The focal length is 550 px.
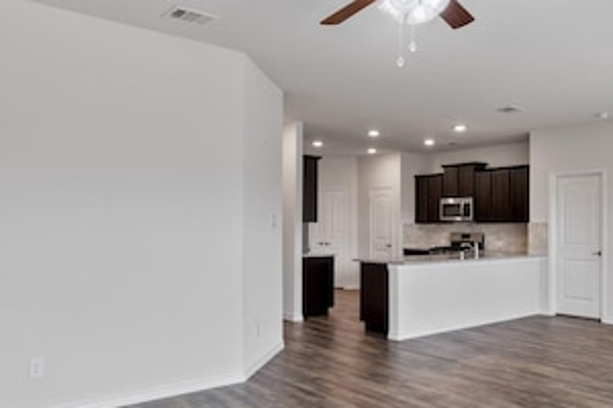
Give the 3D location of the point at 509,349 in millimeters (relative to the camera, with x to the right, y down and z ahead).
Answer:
(2183, 1567, 5491)

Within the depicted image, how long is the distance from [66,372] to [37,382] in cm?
17

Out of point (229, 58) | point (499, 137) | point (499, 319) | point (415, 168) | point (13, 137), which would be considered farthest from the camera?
point (415, 168)

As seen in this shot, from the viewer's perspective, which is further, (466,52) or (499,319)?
(499,319)

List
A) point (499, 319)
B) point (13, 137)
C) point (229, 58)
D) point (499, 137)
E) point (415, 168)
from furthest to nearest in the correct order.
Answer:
point (415, 168) > point (499, 137) > point (499, 319) > point (229, 58) > point (13, 137)

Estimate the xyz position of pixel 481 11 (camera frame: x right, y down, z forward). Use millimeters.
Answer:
(1164, -1260, 3535)

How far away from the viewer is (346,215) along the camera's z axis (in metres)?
11.3

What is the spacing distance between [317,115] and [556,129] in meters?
3.39

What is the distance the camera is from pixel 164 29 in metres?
4.35

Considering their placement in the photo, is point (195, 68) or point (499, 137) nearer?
point (195, 68)

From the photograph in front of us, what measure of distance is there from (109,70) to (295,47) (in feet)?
4.41

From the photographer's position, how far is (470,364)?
4.97 meters

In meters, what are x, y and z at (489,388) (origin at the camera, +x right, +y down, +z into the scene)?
(1.49, 1.50, 4.17)

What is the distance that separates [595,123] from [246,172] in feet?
16.1

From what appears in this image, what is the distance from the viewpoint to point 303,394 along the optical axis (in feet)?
13.9

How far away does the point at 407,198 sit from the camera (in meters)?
10.3

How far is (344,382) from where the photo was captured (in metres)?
4.53

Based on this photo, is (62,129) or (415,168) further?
(415,168)

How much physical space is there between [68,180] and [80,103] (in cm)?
54

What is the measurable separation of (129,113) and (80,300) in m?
1.37

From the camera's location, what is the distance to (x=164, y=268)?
4401mm

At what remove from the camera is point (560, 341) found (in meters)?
5.76

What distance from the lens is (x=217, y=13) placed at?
12.9ft
